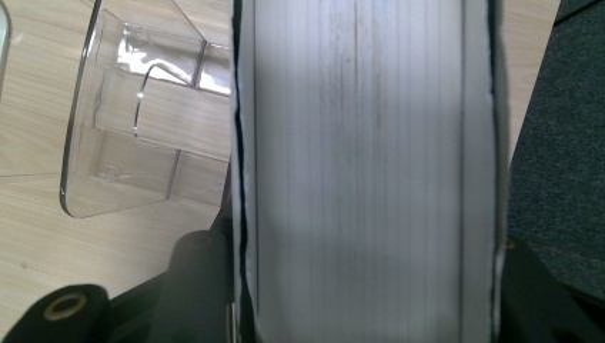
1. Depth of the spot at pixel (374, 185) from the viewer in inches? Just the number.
2.4
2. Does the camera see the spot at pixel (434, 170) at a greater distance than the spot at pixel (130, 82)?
nope
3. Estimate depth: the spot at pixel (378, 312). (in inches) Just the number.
2.5
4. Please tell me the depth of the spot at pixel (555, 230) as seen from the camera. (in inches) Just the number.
39.0
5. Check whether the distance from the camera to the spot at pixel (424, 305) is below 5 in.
yep
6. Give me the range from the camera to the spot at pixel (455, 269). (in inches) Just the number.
2.4
